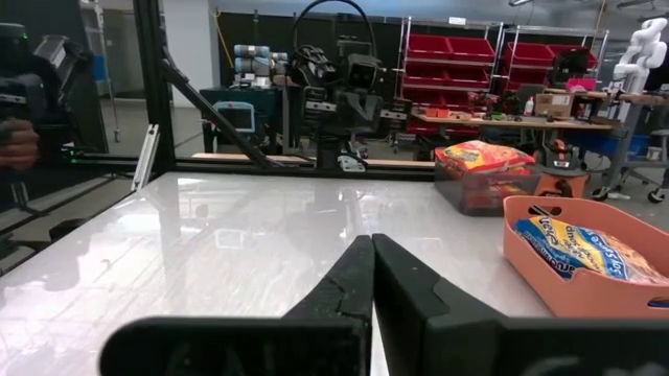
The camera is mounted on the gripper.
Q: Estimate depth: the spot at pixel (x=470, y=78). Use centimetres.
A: 399.2 cm
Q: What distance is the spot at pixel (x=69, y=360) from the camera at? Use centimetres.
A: 26.8 cm
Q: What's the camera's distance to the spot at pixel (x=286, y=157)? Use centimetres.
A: 86.5 cm
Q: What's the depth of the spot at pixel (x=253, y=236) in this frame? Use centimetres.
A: 47.8 cm
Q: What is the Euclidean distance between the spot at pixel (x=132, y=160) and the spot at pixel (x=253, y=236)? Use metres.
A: 0.461 m
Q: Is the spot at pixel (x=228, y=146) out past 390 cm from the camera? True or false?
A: False
